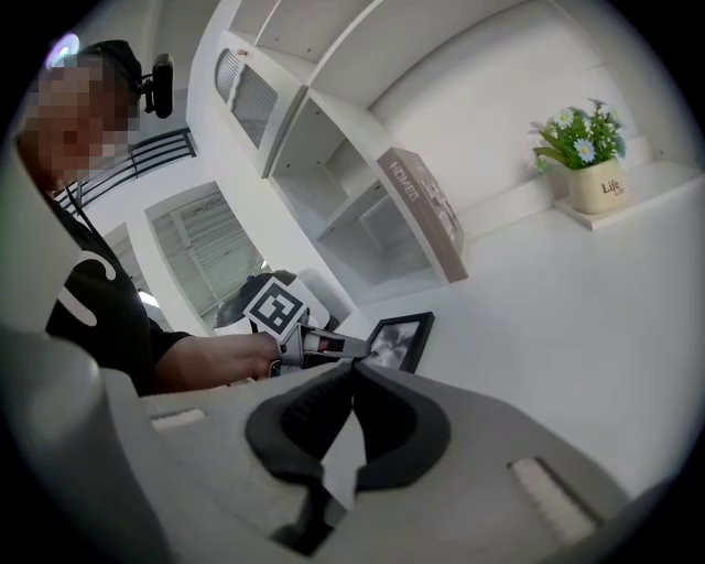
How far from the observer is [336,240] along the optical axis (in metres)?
0.512

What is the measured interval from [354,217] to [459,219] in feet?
1.072

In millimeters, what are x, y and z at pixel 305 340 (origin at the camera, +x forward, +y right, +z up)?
(221, -67, -86)

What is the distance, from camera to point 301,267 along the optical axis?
111.0 centimetres

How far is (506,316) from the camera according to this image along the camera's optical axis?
0.160 meters

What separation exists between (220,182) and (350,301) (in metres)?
1.672

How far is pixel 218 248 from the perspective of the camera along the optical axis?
280.6 centimetres

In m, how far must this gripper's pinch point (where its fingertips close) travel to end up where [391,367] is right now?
0.140

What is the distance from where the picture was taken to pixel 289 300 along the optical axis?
0.212 metres

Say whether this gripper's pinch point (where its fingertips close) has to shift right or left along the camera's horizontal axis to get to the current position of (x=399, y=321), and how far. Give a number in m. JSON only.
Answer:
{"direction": "right", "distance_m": 0.090}

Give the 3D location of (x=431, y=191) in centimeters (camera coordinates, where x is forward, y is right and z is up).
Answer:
(28.7, 15.3, 17.3)

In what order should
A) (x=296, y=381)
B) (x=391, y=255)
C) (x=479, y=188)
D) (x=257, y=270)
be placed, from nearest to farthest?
(x=296, y=381)
(x=479, y=188)
(x=391, y=255)
(x=257, y=270)

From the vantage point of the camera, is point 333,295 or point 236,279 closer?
point 333,295

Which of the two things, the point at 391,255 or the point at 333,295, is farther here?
the point at 333,295

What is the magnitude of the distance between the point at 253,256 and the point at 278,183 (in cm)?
468.8

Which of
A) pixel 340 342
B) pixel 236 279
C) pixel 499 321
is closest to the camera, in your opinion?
pixel 499 321

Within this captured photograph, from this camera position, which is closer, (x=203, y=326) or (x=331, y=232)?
(x=331, y=232)

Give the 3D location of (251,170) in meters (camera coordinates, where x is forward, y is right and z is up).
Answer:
(0.852, -0.646, 0.697)

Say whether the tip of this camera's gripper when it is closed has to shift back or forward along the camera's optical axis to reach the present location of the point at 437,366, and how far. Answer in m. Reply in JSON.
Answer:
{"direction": "forward", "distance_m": 0.067}

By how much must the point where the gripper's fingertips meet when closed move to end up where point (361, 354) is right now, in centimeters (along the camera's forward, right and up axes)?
(13.7, 2.0, -6.2)

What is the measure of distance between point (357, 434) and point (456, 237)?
365 millimetres

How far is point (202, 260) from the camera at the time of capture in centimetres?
263.9

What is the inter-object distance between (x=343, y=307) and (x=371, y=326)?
701 millimetres

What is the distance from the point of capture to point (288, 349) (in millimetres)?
195

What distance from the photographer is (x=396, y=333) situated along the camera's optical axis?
270mm

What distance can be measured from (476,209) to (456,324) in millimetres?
370

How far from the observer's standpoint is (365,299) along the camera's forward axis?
0.512 meters
